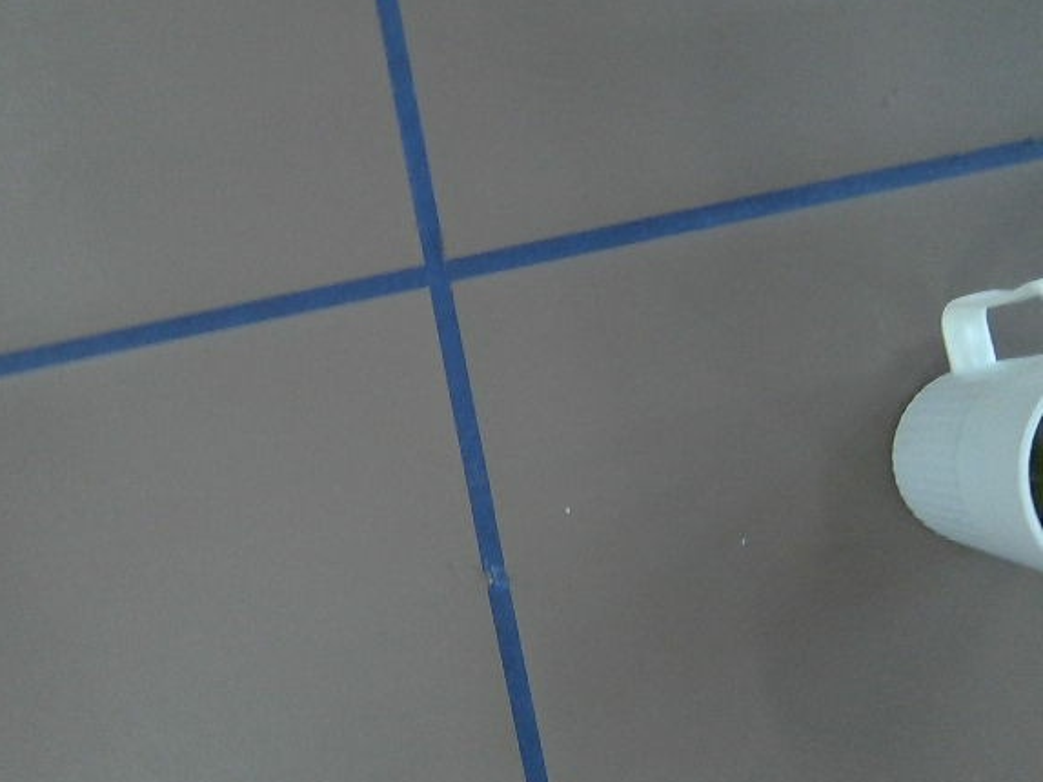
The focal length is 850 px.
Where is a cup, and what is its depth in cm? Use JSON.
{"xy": [963, 442], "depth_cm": 31.5}
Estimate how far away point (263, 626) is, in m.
0.38
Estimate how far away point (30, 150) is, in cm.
38.0
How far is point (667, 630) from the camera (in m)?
0.38
